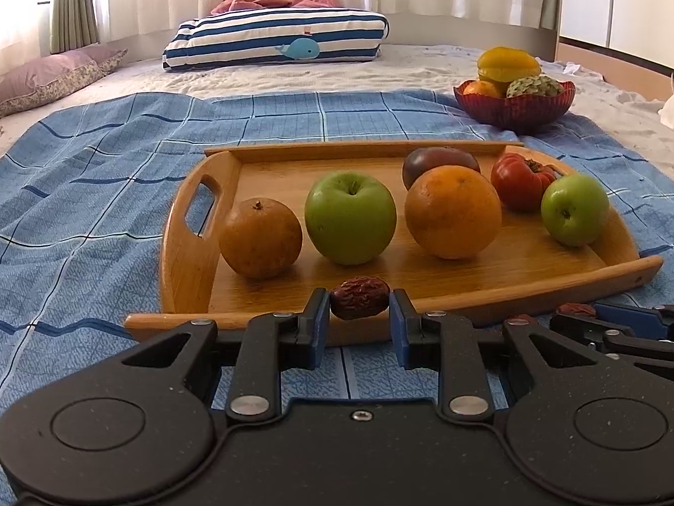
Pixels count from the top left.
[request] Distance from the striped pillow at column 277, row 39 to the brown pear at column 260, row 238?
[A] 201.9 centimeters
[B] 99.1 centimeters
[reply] [B] 99.1 centimeters
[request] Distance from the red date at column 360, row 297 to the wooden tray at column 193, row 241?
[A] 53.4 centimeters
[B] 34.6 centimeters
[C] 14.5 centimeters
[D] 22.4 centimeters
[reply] [C] 14.5 centimeters
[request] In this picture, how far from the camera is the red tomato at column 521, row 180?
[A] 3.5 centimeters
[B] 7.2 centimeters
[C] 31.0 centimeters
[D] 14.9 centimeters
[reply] [C] 31.0 centimeters
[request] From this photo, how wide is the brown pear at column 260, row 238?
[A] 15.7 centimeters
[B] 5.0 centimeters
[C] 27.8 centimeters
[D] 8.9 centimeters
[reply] [B] 5.0 centimeters
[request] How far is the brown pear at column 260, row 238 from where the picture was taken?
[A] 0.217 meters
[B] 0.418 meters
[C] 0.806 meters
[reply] [A] 0.217 meters
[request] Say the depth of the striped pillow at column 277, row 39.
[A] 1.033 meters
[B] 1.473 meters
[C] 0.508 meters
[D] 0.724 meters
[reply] [A] 1.033 meters
